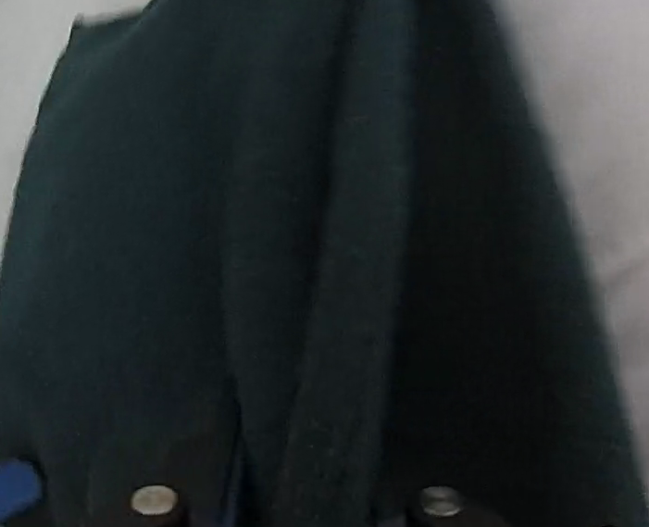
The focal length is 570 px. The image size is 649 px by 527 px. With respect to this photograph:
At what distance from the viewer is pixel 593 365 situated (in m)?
0.121

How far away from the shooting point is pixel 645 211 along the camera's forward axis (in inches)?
5.39

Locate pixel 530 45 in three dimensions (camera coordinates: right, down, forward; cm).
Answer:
(6.9, -7.1, 17.1)

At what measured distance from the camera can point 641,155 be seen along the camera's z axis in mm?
141

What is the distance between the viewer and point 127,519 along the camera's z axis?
0.234 feet

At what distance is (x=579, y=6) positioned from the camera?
0.162m

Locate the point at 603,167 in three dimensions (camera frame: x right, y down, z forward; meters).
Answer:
(0.080, -0.026, 0.147)

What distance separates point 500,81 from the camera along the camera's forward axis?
14.3 centimetres

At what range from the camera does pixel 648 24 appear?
0.145 m

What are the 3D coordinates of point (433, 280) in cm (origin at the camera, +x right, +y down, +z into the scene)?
(2.7, 0.4, 14.0)

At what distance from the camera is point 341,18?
0.500 ft

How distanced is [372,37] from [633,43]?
0.082 m

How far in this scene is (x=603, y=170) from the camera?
0.147 metres
